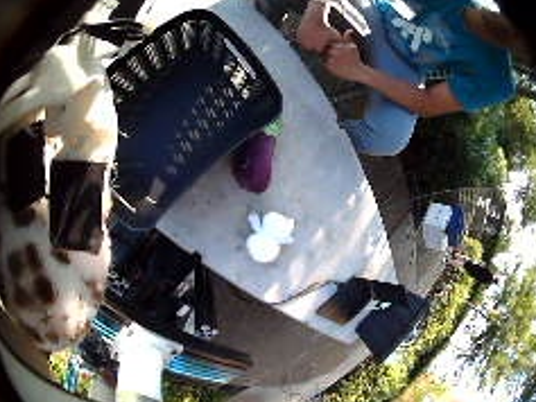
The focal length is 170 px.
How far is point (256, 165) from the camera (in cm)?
33.2
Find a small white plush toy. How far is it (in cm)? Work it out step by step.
Location: (272, 229)
Edges: (270, 213), (270, 260)
Size in the image = 260 − 213 = 47 px
Real size ≈ 12.2 cm
Distance from the camera = focal length × real size / size in the image = 170 × 12.2 / 47 = 44.1 cm
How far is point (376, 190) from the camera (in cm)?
130.4
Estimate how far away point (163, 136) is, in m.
0.302
